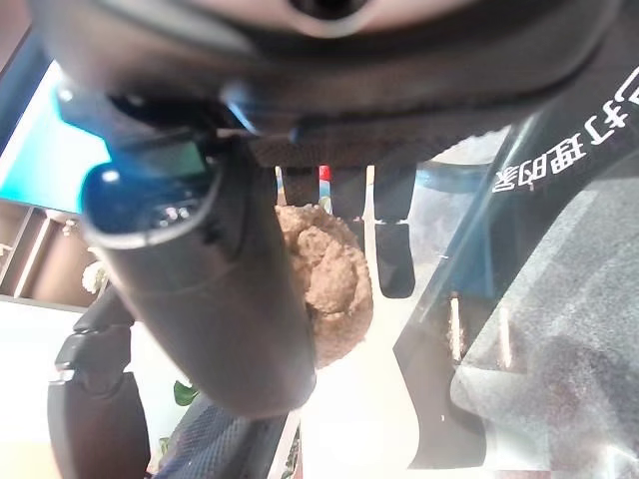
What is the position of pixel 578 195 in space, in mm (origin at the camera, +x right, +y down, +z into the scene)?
(205, -43, 235)

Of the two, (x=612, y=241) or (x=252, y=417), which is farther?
(x=612, y=241)

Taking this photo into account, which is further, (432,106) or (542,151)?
(542,151)

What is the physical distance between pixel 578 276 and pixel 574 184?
2.95 inches

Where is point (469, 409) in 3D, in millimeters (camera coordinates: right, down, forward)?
(155, 162, 304)

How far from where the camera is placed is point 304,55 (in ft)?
0.145

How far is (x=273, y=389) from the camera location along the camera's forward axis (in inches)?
3.36

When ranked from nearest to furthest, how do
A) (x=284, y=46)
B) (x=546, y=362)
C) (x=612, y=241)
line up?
(x=284, y=46)
(x=612, y=241)
(x=546, y=362)

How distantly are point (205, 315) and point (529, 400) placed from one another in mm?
293

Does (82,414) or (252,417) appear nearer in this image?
(252,417)

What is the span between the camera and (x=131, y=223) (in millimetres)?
53

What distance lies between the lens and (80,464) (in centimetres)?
14.3

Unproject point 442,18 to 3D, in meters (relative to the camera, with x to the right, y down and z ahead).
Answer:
(0.017, -0.031, 0.041)

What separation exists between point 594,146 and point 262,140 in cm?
28.6

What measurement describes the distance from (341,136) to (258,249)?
2.9 cm

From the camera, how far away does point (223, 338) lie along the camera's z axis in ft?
0.224

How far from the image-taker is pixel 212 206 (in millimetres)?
54

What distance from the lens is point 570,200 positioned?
24.1 centimetres

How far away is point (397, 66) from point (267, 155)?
0.032 m

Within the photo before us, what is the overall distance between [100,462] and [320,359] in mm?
140

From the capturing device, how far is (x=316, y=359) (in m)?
0.095

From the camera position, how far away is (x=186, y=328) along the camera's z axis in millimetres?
64

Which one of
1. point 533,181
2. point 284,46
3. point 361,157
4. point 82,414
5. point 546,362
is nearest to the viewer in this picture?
point 284,46
